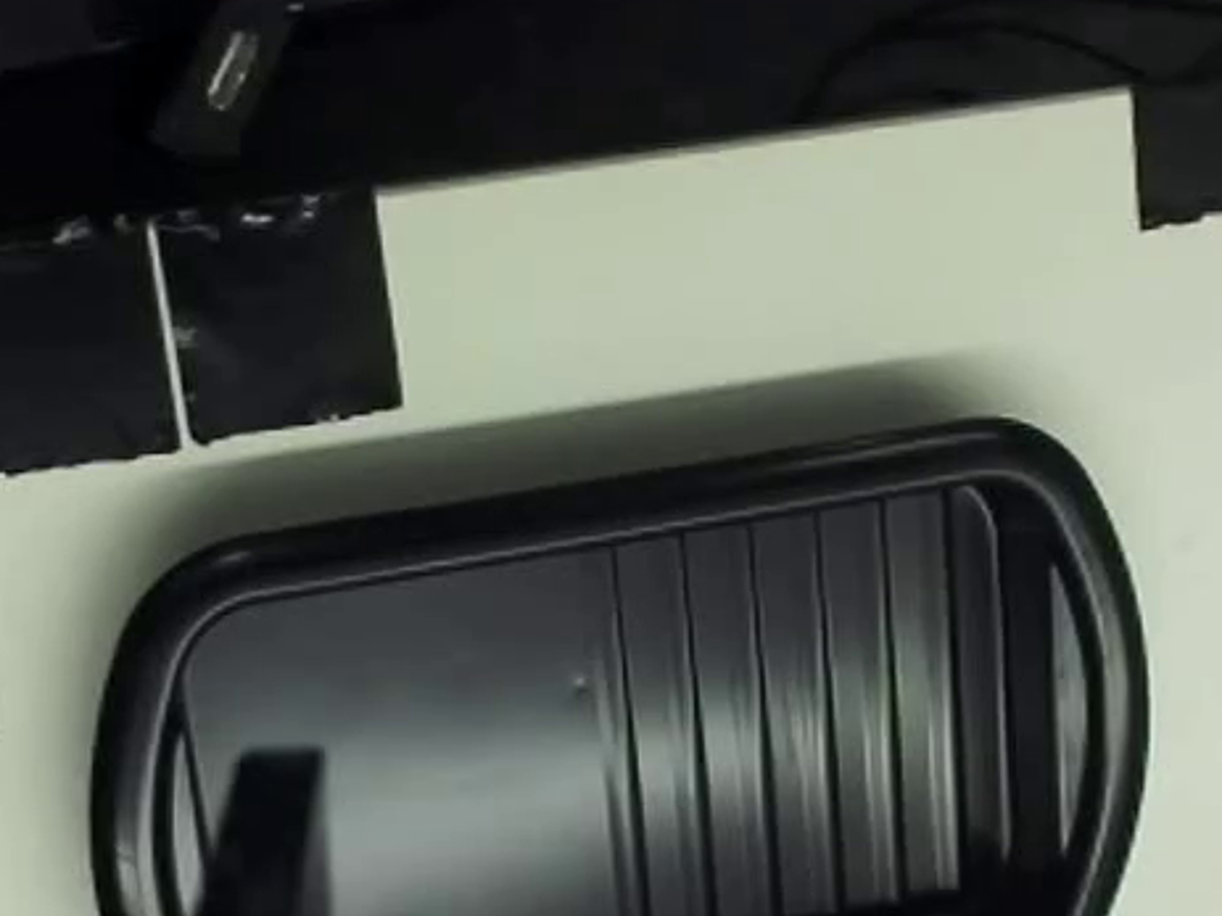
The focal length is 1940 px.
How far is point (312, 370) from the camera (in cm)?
44.8
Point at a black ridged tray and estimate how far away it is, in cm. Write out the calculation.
Location: (611, 785)
Endpoints: (93, 873), (1146, 706)
Span in pixels = √((1146 − 93)² + (873 − 706)²) = 1066 px
Physical span ≈ 26.3 cm
Distance = focal length × physical span / span in pixels = 1940 × 26.3 / 1066 = 47.9 cm
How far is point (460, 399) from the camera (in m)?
0.457
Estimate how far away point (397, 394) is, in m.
0.454
